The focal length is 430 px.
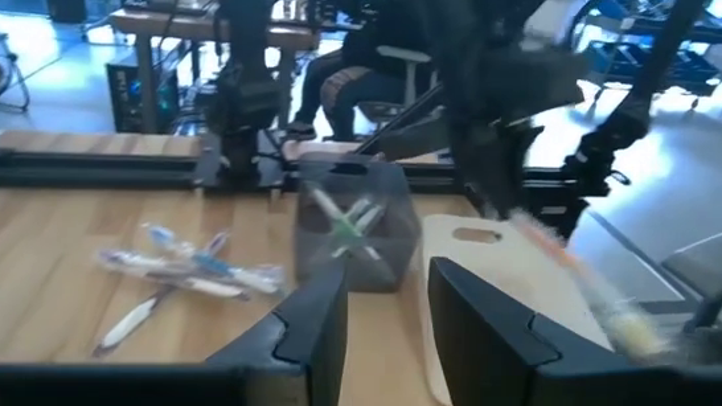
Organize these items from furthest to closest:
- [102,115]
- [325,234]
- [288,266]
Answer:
1. [102,115]
2. [288,266]
3. [325,234]

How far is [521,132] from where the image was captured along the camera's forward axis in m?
0.343

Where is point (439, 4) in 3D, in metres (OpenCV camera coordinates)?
(0.059, -0.150, 0.320)

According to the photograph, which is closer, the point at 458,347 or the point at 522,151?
the point at 458,347

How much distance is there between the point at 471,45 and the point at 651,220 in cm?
263.3

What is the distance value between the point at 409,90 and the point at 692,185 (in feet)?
7.260

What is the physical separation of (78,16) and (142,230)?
453.9cm

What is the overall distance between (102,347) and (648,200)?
3022mm

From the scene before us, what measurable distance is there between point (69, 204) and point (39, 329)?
221 mm

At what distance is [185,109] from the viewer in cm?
255.1

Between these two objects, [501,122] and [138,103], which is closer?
[501,122]

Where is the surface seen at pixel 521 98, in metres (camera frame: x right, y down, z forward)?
(0.115, -0.075, 0.306)

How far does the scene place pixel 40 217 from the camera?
20.56 inches

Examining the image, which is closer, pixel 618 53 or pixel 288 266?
pixel 288 266

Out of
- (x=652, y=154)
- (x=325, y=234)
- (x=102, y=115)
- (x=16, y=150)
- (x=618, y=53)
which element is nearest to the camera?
(x=325, y=234)

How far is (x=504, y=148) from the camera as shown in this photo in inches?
13.64

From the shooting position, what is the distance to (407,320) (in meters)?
0.457

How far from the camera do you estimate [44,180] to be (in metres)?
0.576

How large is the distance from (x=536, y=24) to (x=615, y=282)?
193.1cm

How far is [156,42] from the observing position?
1.699m

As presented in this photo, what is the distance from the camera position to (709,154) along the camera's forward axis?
348.4 cm

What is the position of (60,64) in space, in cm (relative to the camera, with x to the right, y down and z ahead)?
(-247.8, -114.3, 343.7)

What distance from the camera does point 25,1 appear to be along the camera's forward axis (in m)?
3.777
